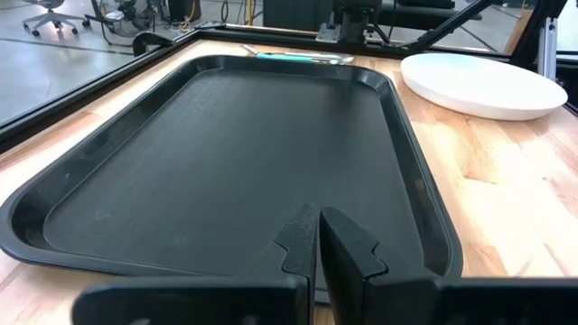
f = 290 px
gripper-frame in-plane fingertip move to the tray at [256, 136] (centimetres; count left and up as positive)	(5.4, -3.5)
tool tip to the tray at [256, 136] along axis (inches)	9.9
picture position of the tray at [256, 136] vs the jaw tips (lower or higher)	higher
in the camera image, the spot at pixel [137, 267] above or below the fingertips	below
